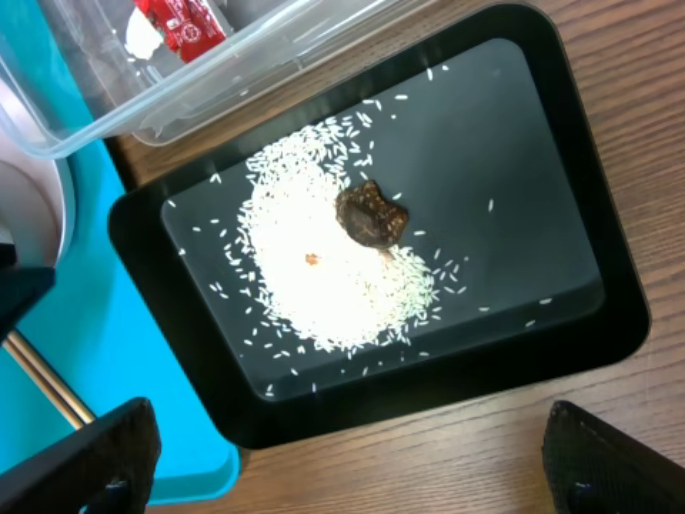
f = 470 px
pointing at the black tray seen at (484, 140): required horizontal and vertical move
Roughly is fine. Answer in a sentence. Lining the jaws up with the black tray requires a translation of 3 in to the right and 1 in up.
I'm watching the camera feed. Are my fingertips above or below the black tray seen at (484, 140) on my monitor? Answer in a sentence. The fingertips appear below the black tray seen at (484, 140) in the photo.
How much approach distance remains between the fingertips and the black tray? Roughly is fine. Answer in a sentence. Along where the gripper points, the separation between its tips and the black tray is 7 in.
